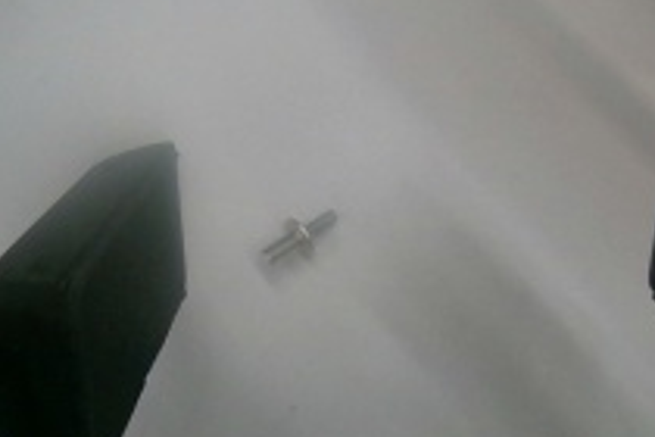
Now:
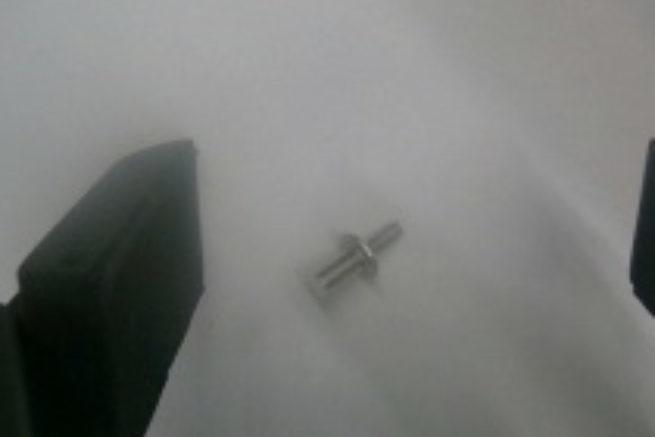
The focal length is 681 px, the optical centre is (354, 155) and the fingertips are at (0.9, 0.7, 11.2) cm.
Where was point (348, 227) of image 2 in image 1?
[291, 213]
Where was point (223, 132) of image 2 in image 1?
[190, 136]
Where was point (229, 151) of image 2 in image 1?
[194, 151]
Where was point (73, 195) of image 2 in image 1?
[47, 200]
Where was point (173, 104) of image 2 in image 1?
[148, 114]
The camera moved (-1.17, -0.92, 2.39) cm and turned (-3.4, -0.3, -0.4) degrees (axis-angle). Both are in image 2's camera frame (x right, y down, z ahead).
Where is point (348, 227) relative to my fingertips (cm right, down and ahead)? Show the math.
In image 1: (291, 213)
Lens distortion: small
Without the rotation = (291, 213) rotated by (3.4, 0.3, 0.4) degrees = (295, 172)
Shift in y = 172 - 227 = -55 px
Pixels from centre = 172 - 155 = 17 px
Depth = (focal length * move down - pixels from centre * move ahead) / shift = (681 * (-0.92) - 17 * 2.39) / (-55) = (-626.52 - 40.63) / (-55) = -667.15 / (-55) = 12.1 cm
Right of the camera = (x - centre x) * depth / focal length = (348 - 354) * 12.1 / 681 = -0.1 cm
Down from the camera = (y - centre y) * depth / focal length = (227 - 155) * 12.1 / 681 = 1.3 cm
Offset = (right, down, depth) - fingertips = (-0.1, 1.3, 12.1) - (0.9, 0.7, 11.2) = (-1.0, 0.6, 0.9) cm
Between the fingers? maybe
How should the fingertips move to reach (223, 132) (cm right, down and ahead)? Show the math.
In image 1: (190, 136)
Lens distortion: small
Without the rotation = (190, 136) rotated by (3.4, 0.3, 0.4) degrees = (193, 94)
Shift in y = 94 - 132 = -38 px
Pixels from centre = 94 - 155 = -61 px
Depth = (focal length * move down - pixels from centre * move ahead) / shift = (681 * (-0.92) - (-61) * 2.39) / (-38) = (-626.52 - (-145.79)) / (-38) = -480.73 / (-38) = 12.7 cm
Right of the camera = (x - centre x) * depth / focal length = (223 - 354) * 12.7 / 681 = -2.4 cm
Down from the camera = (y - centre y) * depth / focal length = (132 - 155) * 12.7 / 681 = -0.4 cm
Offset = (right, down, depth) - fingertips = (-2.4, -0.4, 12.7) - (0.9, 0.7, 11.2) = (-3.3, -1.1, 1.5) cm
Between the fingers? no
